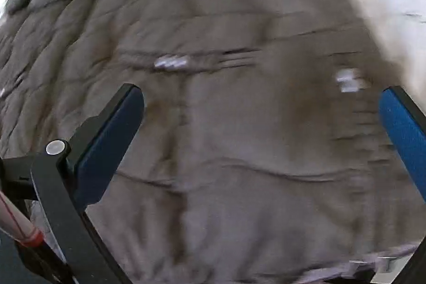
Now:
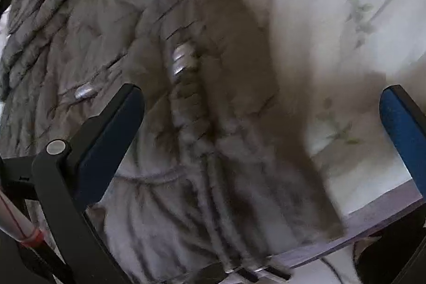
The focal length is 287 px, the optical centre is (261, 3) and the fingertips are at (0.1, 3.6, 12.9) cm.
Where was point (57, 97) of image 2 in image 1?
[113, 51]
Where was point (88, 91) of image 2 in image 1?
[179, 65]
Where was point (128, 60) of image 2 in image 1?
[266, 58]
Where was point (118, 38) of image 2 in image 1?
[247, 30]
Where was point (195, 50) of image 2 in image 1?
[364, 76]
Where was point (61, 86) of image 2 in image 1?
[126, 42]
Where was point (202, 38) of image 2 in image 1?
[367, 69]
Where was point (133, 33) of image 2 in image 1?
[264, 33]
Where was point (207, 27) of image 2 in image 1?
[369, 61]
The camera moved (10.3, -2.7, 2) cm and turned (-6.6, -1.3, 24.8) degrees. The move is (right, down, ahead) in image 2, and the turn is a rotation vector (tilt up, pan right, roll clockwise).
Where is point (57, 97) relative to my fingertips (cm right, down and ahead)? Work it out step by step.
In image 1: (113, 51)
Lens distortion: too large to triangulate
Estimated depth ≈ 22.5 cm
Right of the camera ≈ -20.7 cm
Down from the camera ≈ 9.5 cm
From the fingertips = (right, down, depth) - fingertips = (-20.7, 9.5, 22.5) - (0.1, 3.6, 12.9) = (-20.8, 5.9, 9.6) cm
Would closing now pinch that exact spot? no
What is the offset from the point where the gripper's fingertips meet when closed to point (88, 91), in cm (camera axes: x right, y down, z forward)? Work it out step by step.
In image 1: (179, 65)
Lens distortion: too large to triangulate
Estimated depth ≈ 18.8 cm
Right of the camera ≈ -13.6 cm
Down from the camera ≈ 6.9 cm
From the fingertips = (right, down, depth) - fingertips = (-13.6, 6.9, 18.8) - (0.1, 3.6, 12.9) = (-13.7, 3.3, 5.9) cm
Would closing now pinch that exact spot? no
